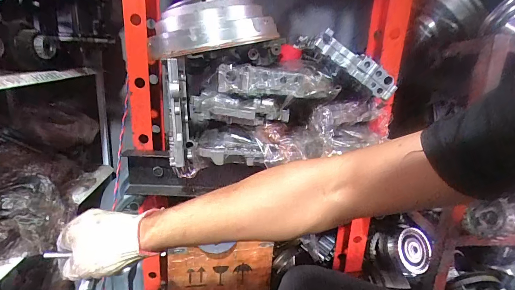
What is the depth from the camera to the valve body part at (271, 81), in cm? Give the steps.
Edges: (217, 79), (338, 87)
Physical size across the view: about 23.4 cm
Size in the image = sqrt((338 - 217)^2 + (87 - 79)^2) = 121 px
Focal length: about 300 px
Distance from the camera = focal length * physical size / size in the image = 300 * 23.4 / 121 = 58.0 cm
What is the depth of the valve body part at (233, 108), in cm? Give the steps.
Edges: (189, 105), (289, 113)
Physical size across the view: about 19.4 cm
Size in the image = sqrt((289 - 189)^2 + (113 - 105)^2) = 100 px
Distance from the camera = focal length * physical size / size in the image = 300 * 19.4 / 100 = 58.2 cm
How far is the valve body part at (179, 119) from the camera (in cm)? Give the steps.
Edges: (174, 58), (179, 167)
Physical size across the view: about 21.2 cm
Size in the image = sqrt((179 - 174)^2 + (167 - 58)^2) = 109 px
Distance from the camera = focal length * physical size / size in the image = 300 * 21.2 / 109 = 58.3 cm
